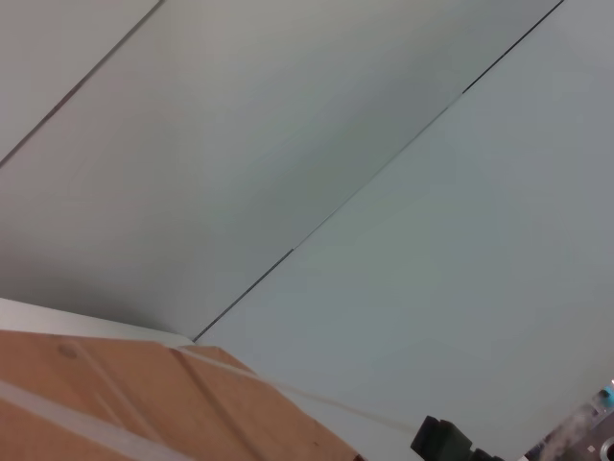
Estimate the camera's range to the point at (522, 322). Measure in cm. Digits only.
69.1

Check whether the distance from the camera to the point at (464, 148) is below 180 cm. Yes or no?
yes

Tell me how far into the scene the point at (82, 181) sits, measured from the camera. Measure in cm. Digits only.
61.1

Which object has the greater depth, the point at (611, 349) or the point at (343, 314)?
point at (343, 314)

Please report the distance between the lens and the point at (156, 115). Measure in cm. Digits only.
60.4

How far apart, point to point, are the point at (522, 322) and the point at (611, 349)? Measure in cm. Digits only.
9.5

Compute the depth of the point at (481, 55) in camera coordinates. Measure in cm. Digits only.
74.0

